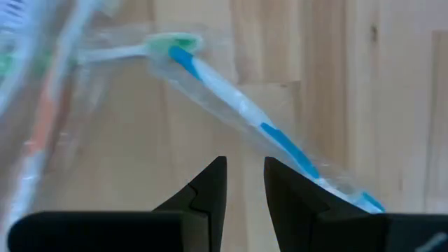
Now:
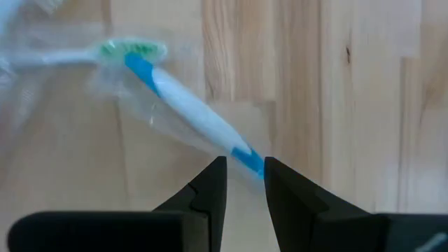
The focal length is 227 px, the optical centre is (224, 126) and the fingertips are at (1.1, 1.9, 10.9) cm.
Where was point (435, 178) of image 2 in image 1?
out of view
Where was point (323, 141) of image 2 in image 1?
[347, 117]
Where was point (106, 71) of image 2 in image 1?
[155, 62]
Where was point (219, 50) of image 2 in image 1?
[247, 38]
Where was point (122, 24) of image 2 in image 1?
[165, 21]
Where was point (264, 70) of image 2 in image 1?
[290, 53]
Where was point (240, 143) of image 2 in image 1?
[268, 119]
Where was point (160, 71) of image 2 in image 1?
[197, 60]
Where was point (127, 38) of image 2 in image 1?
[170, 33]
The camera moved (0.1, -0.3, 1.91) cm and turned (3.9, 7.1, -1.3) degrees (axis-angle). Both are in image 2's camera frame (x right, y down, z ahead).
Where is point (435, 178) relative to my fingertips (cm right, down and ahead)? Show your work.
In image 1: out of view, so can't triangulate
Depth: about 19.5 cm
Right of the camera: about 18.4 cm
Down from the camera: about 4.5 cm
From the fingertips = (right, down, depth) - fingertips = (18.4, 4.5, 19.5) - (1.1, 1.9, 10.9) = (17.3, 2.6, 8.6) cm
If I closed now, would that point be between the fingertips? no
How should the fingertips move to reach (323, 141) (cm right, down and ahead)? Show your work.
In image 1: (347, 117)
Lens distortion: small
Without the rotation = (347, 117) rotated by (-3.9, -7.1, 1.3) degrees = (313, 135)
Shift in x = 313 - 323 = -10 px
Pixels from centre = 313 - 224 = 89 px
Depth = (focal length * move right - pixels from centre * move ahead) / shift = (227 * 0.1 - 89 * 1.91) / (-10) = (22.7 - 169.99) / (-10) = -147.29 / (-10) = 14.7 cm
Right of the camera = (x - centre x) * depth / focal length = (323 - 224) * 14.7 / 227 = 6.4 cm
Down from the camera = (y - centre y) * depth / focal length = (141 - 126) * 14.7 / 227 = 1.0 cm
From the fingertips = (right, down, depth) - fingertips = (6.4, 1.0, 14.7) - (1.1, 1.9, 10.9) = (5.3, -0.9, 3.8) cm
If I closed now, would that point be between the fingertips? no
